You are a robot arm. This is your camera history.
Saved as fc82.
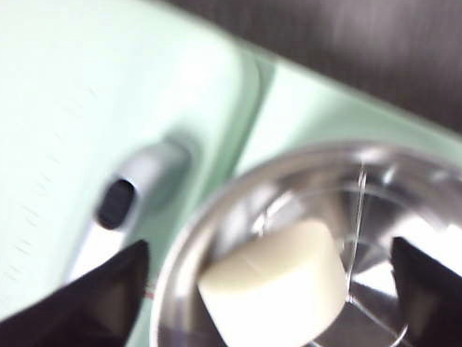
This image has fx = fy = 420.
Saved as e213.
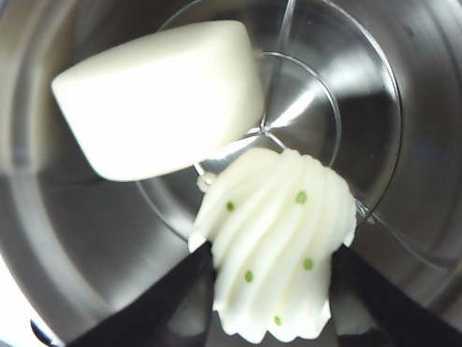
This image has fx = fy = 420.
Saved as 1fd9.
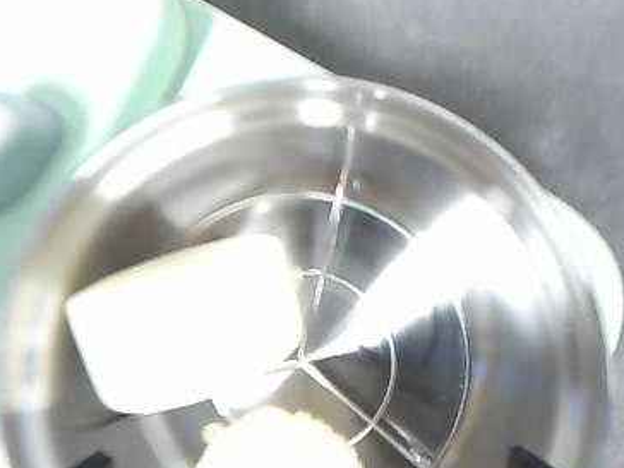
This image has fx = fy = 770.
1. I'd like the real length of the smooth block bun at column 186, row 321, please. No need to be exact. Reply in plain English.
Around 6cm long.
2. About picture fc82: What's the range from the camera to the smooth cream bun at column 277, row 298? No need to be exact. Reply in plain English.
Approximately 16cm.
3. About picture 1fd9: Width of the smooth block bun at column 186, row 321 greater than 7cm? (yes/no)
no
